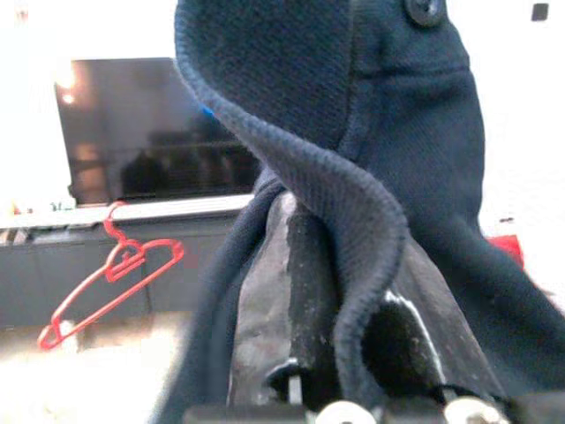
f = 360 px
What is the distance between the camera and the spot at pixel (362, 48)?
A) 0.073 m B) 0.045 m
A) 0.073 m
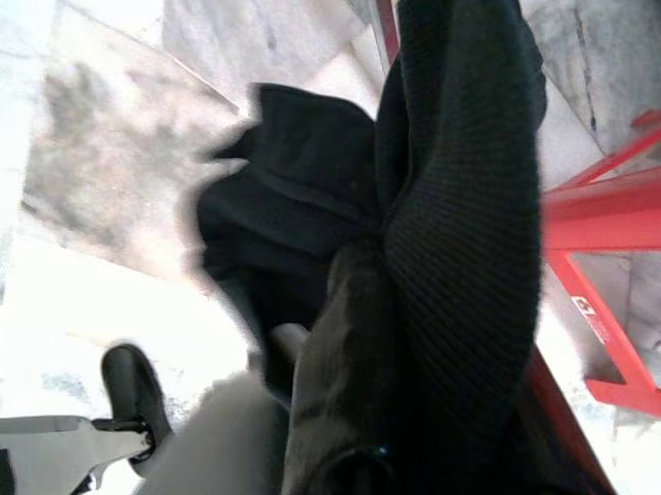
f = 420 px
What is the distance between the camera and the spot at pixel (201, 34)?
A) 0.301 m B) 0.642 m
B) 0.642 m
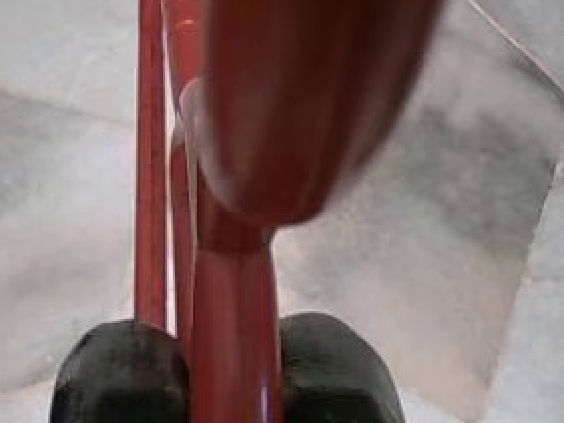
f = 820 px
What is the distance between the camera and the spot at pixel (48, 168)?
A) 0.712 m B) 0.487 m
A) 0.712 m
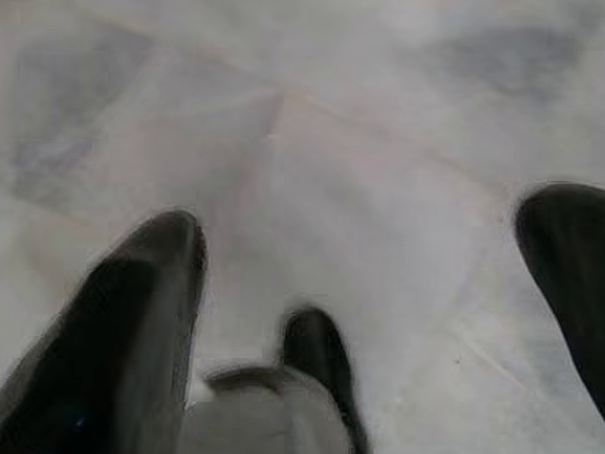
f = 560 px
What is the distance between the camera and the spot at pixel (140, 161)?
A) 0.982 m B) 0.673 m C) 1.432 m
B) 0.673 m
